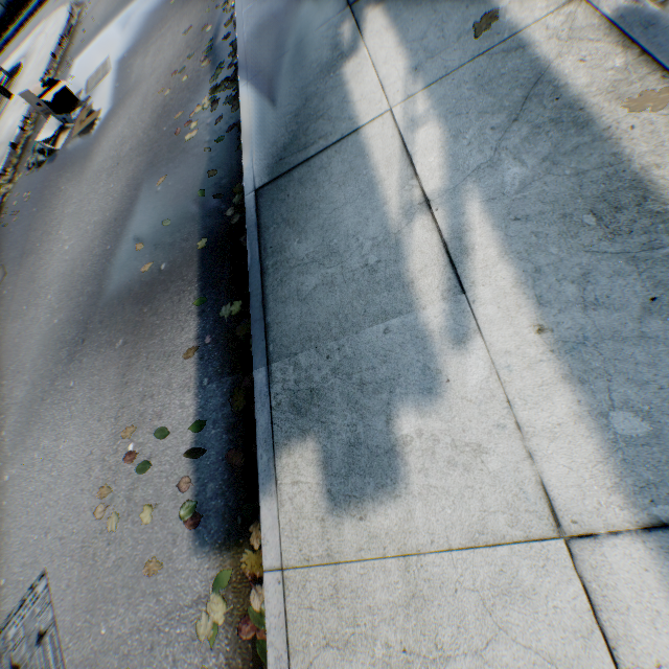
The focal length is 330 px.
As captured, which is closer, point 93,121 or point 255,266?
point 255,266

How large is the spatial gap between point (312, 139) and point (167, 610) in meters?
3.77

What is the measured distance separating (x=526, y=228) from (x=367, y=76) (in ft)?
7.07

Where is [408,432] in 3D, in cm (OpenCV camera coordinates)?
(38, 51, 173)

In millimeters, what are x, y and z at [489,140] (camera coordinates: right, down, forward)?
(987, -1233, 2127)

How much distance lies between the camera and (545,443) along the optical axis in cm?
145

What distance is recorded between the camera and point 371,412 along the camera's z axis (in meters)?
1.85

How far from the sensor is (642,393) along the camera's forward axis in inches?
53.7

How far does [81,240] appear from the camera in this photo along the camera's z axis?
16.6 feet

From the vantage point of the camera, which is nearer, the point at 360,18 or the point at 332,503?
the point at 332,503

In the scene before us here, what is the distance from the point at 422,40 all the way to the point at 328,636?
4102mm

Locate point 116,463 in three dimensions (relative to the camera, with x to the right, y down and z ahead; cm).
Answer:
(-193, 114, 296)

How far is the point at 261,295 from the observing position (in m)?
2.58

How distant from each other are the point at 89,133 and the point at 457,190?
8099 millimetres

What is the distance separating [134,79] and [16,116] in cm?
683

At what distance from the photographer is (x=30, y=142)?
8.94 metres

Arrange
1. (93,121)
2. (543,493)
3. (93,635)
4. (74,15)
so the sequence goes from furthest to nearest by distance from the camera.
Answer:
(74,15)
(93,121)
(93,635)
(543,493)

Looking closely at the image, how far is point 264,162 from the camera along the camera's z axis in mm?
3193

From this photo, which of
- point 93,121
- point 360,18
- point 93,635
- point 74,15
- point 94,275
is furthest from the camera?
point 74,15

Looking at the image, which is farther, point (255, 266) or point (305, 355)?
point (255, 266)

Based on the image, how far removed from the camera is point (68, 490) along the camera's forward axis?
313cm

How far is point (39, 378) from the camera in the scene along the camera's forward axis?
13.6 feet

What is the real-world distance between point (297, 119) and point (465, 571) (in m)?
3.65
